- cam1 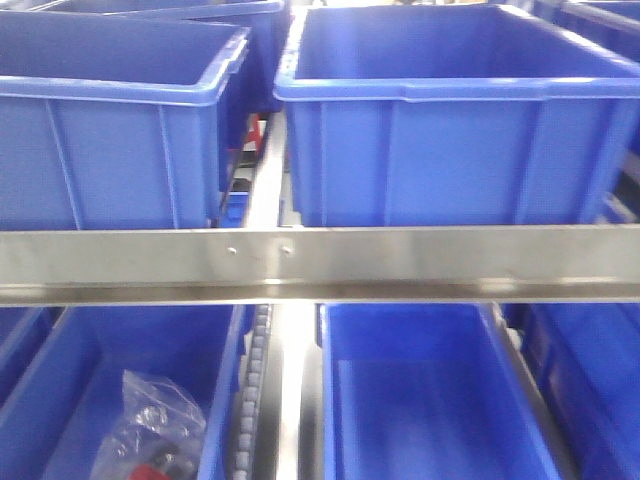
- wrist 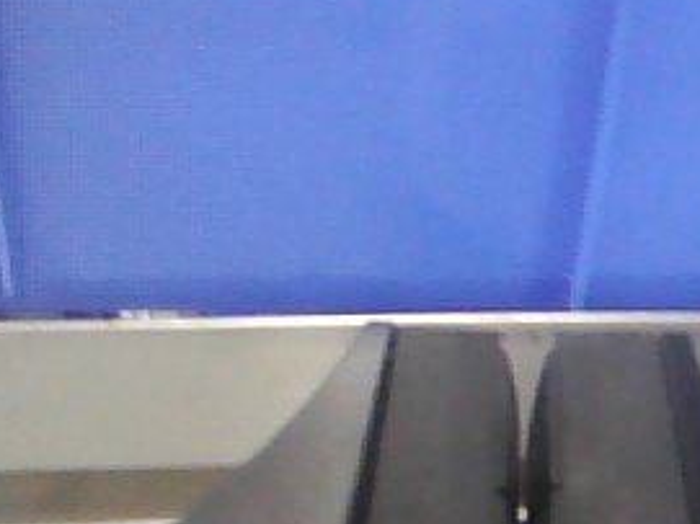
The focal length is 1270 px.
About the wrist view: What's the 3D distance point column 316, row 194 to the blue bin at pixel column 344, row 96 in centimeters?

3.9 cm

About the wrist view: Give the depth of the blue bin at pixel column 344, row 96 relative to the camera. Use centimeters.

39.6 cm

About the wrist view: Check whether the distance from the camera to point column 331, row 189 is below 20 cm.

no

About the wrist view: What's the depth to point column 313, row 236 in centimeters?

43.0 cm

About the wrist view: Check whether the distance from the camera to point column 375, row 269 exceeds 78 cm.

no

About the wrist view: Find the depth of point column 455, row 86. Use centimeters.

39.3 cm

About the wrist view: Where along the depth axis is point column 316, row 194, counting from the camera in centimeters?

42.0 cm

